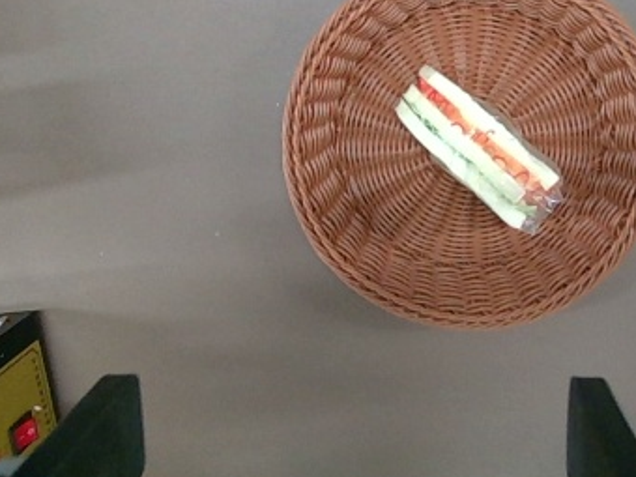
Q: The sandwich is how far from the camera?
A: approx. 0.512m
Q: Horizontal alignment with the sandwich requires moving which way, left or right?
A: right
